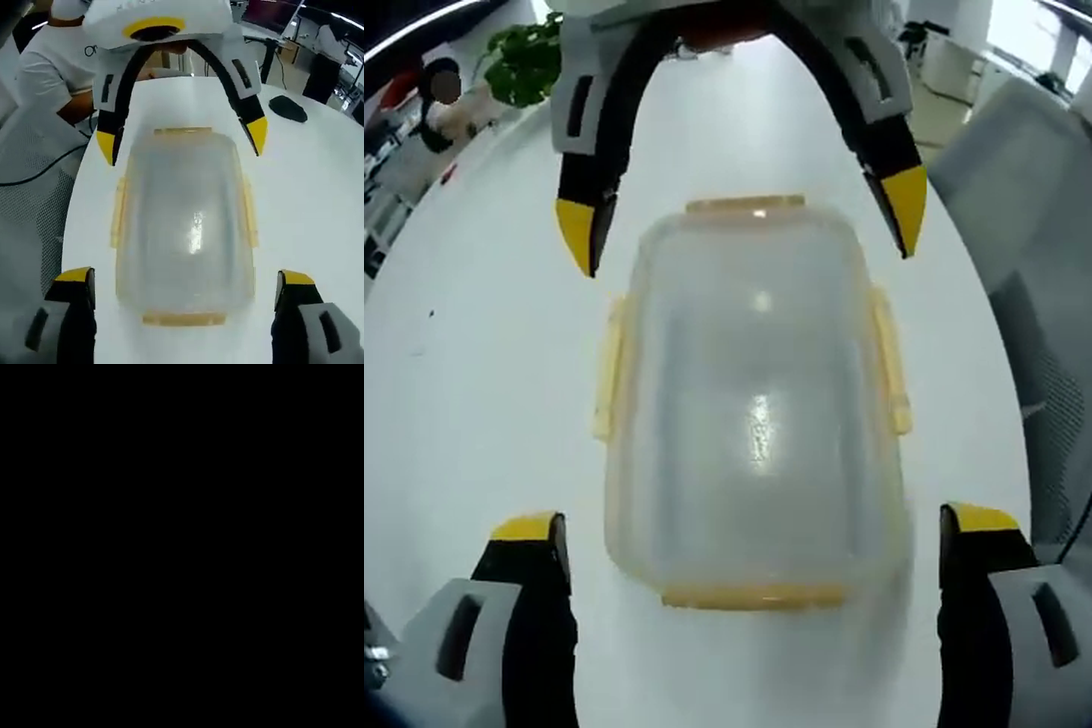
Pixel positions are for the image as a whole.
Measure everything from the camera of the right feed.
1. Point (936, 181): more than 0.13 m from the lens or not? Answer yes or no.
Yes
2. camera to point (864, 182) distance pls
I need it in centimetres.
25.2 cm
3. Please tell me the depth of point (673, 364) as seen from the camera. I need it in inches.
8.0 in
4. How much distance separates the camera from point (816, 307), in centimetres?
20.6 cm
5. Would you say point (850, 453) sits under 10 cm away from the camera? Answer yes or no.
No
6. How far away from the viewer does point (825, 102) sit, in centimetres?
33.8 cm
